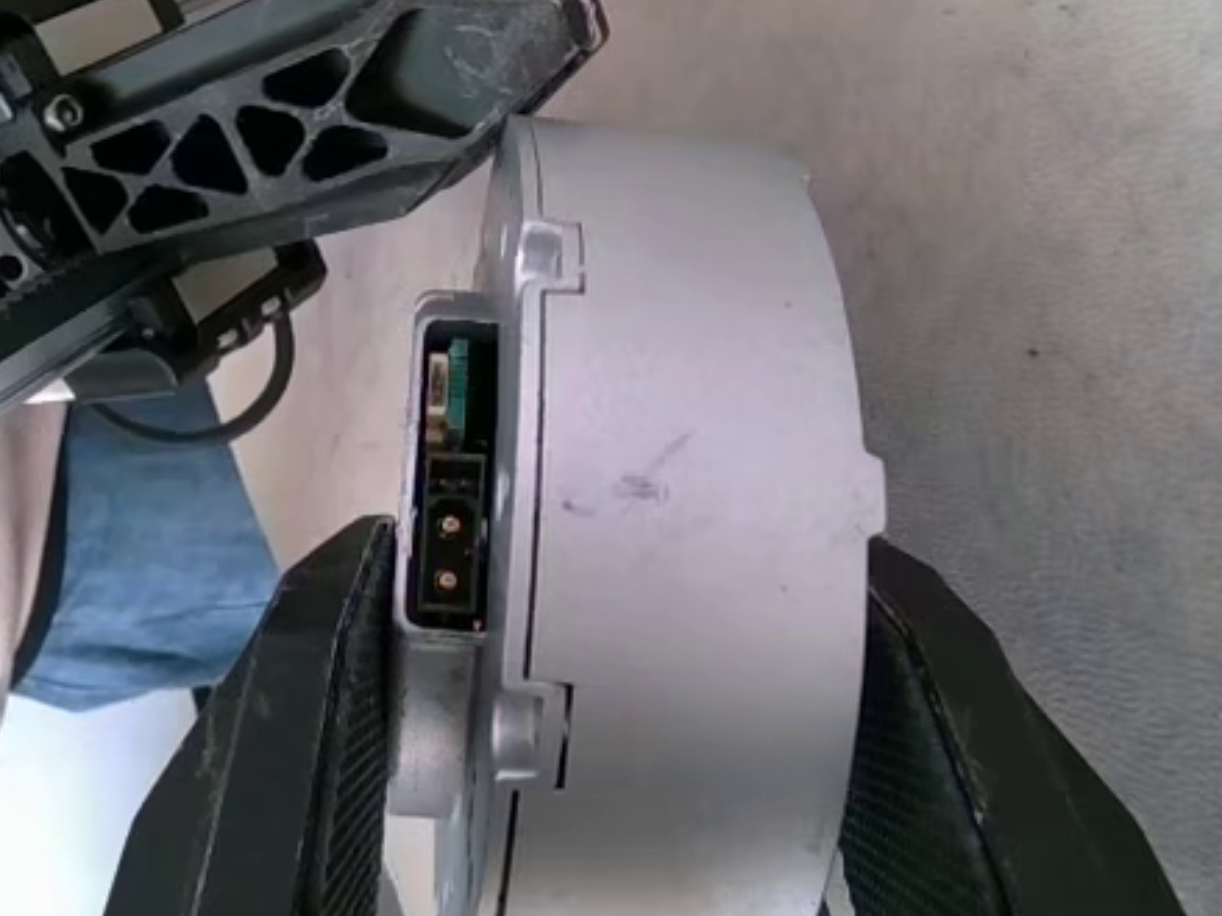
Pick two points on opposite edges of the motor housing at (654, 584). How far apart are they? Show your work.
Actual size: about 3.5 cm
Endpoints: (399, 573), (866, 594)
Size in the image = sqrt((866 - 399)^2 + (594 - 573)^2) = 467 px
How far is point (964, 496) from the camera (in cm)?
11.6
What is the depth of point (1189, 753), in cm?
9.5
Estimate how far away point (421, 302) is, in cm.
9.7
